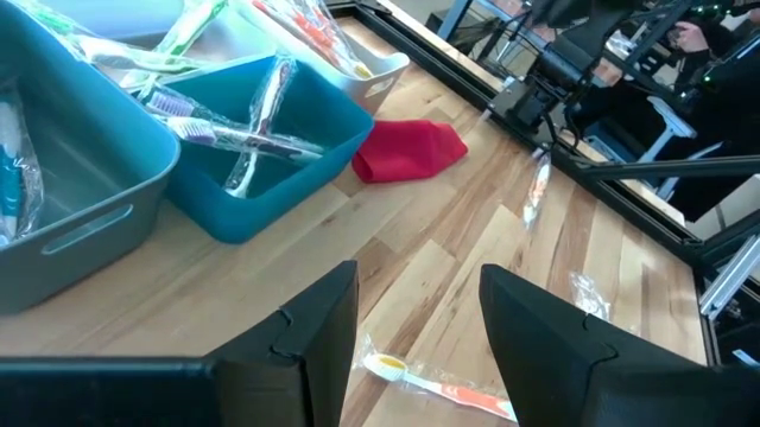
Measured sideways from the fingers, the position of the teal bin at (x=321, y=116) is 0.076 m left.
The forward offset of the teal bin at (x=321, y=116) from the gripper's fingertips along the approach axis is 0.323 m.
